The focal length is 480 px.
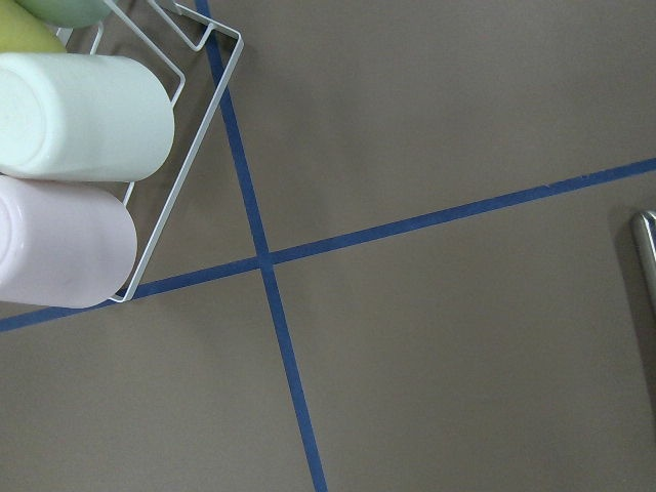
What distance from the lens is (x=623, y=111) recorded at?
0.385m

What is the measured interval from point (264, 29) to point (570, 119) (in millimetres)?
256

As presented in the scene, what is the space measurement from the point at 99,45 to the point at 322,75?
17.8cm

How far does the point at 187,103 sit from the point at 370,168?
0.508 feet

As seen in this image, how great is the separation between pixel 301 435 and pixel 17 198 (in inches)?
10.37

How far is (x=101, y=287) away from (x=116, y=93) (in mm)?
109

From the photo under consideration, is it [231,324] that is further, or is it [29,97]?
[231,324]

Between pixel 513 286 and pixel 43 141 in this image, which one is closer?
pixel 43 141

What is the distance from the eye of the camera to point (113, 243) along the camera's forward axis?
0.899 feet

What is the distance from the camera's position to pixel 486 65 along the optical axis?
15.09 inches

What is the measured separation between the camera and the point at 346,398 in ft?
1.245

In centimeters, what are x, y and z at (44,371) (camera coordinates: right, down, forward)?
(-22.4, 9.7, 37.5)

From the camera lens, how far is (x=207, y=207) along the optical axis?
379mm

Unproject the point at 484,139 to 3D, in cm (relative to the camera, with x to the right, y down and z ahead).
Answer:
(12.5, -8.7, 38.3)

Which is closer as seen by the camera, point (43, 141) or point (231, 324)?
point (43, 141)

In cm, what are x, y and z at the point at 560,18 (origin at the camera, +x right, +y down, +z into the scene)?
(18.8, -18.6, 38.5)

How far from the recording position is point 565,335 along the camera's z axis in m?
0.382

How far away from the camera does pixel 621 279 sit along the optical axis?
0.383m

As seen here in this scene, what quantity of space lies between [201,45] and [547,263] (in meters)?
0.326

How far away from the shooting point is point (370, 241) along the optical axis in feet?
1.249

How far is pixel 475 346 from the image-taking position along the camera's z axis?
381 mm
